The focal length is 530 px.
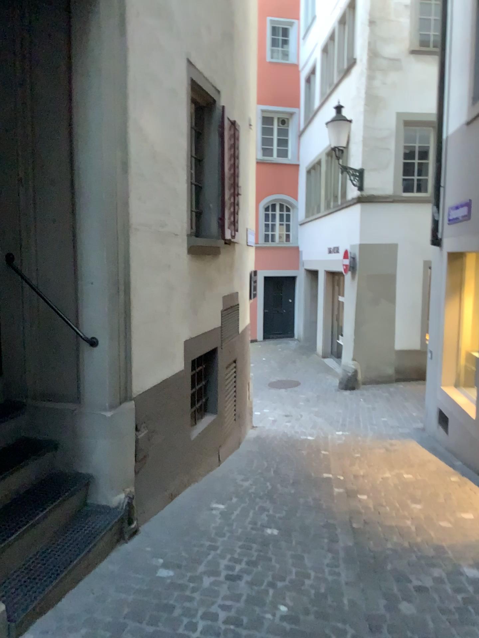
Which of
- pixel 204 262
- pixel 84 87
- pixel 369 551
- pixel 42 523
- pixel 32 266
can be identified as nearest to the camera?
pixel 42 523

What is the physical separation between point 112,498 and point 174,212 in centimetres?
204

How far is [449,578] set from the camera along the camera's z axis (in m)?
3.02

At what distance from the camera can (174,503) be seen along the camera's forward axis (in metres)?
3.95

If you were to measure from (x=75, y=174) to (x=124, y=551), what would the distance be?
2.22 m

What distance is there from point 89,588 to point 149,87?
290cm

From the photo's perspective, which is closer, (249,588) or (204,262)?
(249,588)

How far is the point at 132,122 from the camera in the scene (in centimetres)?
309

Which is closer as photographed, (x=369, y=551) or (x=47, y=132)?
(x=47, y=132)

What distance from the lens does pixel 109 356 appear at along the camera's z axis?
3076 mm

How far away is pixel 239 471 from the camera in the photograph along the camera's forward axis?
498 cm

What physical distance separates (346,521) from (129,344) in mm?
2121

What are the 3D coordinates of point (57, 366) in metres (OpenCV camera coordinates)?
(-1.11, 0.33, 3.24)

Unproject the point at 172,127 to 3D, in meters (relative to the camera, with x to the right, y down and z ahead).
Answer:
(-0.49, -1.36, 3.88)

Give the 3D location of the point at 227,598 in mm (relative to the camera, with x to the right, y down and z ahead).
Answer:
(-58, 1445, 2662)

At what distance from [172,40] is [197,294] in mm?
2016

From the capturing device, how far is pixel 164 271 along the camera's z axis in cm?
373

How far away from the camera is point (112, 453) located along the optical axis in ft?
10.4

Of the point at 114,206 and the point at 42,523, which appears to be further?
the point at 114,206

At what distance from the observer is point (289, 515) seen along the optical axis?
12.9 ft

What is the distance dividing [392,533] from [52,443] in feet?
7.83

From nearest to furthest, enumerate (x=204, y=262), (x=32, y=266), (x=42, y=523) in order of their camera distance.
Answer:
(x=42, y=523) < (x=32, y=266) < (x=204, y=262)

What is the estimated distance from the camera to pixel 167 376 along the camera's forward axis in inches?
155
